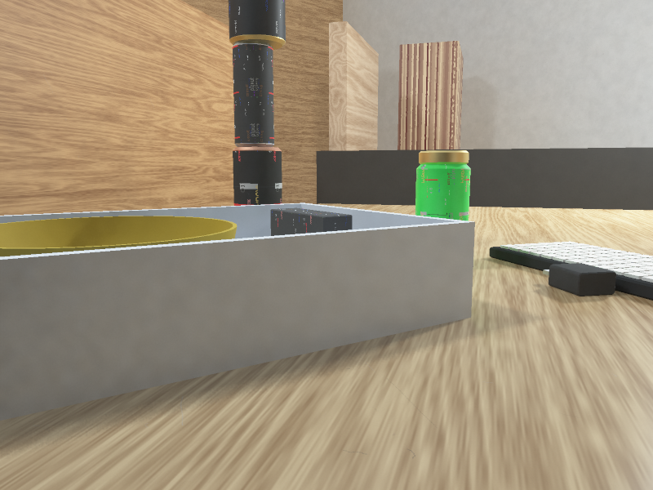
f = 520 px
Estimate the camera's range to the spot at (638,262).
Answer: That's 554 mm.
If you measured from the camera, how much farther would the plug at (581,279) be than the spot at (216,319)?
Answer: Just about 178 mm.
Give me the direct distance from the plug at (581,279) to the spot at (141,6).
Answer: Just about 1039 mm.
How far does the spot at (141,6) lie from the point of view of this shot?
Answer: The camera is 1106 mm from the spot at (141,6).
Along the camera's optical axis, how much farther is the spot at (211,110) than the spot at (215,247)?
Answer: Something like 1110 mm.
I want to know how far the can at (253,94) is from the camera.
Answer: Maybe 675 mm.
